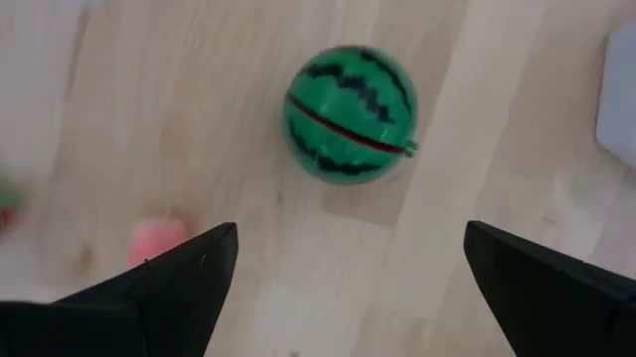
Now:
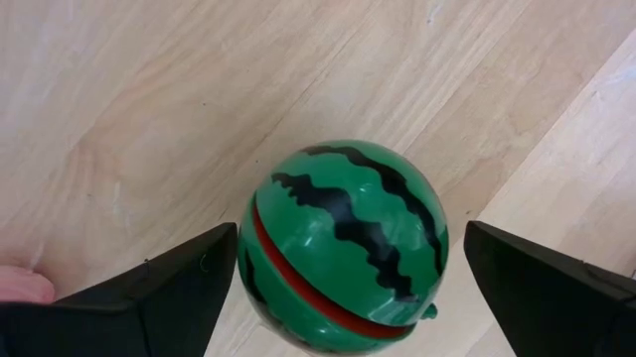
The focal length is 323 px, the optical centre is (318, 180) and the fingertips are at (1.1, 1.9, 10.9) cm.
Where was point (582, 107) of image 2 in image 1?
out of view
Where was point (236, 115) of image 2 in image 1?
[247, 72]
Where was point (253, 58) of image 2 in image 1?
[242, 34]
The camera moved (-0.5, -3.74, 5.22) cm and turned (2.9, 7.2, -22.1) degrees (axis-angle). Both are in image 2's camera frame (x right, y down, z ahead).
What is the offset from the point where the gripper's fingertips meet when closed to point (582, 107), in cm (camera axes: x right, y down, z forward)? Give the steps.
In image 1: out of view, so can't triangulate
Depth by eye ≈ 14.6 cm
Right of the camera ≈ 12.1 cm
Down from the camera ≈ -3.3 cm
From the fingertips = (right, down, depth) - fingertips = (12.1, -3.3, 14.6) - (1.1, 1.9, 10.9) = (11.0, -5.2, 3.7) cm
Between the fingers? no
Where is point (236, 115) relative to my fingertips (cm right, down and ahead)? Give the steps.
In image 1: (247, 72)
Lens distortion: small
Without the rotation = (247, 72) rotated by (-2.9, -7.2, 22.1) degrees = (250, 60)
Disparity in y = 60 - 115 = -55 px
Pixels from centre = 60 - 180 = -120 px
Depth = (focal length × move down - pixels from centre × move ahead) / disparity = (323 × (-3.74) - (-120) × 5.22) / (-55) = (-1208.02 - (-626.4)) / (-55) = -581.62 / (-55) = 10.6 cm
Right of the camera = (x - centre x) × depth / focal length = (236 - 318) × 10.6 / 323 = -2.7 cm
Down from the camera = (y - centre y) × depth / focal length = (115 - 180) × 10.6 / 323 = -2.1 cm
From the fingertips = (right, down, depth) - fingertips = (-2.7, -2.1, 10.6) - (1.1, 1.9, 10.9) = (-3.8, -4.0, -0.3) cm
Between the fingers? no
